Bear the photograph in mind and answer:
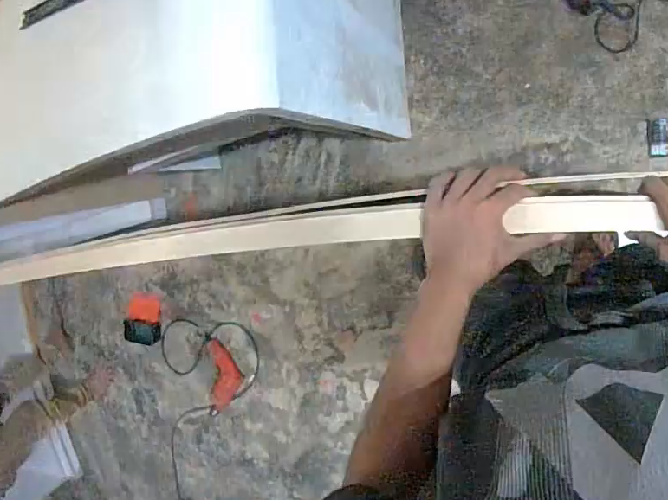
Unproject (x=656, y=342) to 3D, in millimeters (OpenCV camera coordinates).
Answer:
(236, 66, 338)

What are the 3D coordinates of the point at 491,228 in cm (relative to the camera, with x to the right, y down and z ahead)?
(14.8, -2.1, 48.9)

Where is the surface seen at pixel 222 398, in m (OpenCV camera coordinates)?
(-0.397, 0.479, 1.744)

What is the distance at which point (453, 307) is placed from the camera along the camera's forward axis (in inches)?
18.95

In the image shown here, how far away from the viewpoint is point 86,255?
1015 millimetres

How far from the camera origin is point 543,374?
362mm

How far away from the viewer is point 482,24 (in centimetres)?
125.7

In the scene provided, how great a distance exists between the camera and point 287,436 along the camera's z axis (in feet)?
5.47

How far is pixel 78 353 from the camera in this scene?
201.2 cm

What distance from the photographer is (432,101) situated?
1.33m

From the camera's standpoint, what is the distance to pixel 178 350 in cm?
179.4

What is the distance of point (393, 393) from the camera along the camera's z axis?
44.3cm
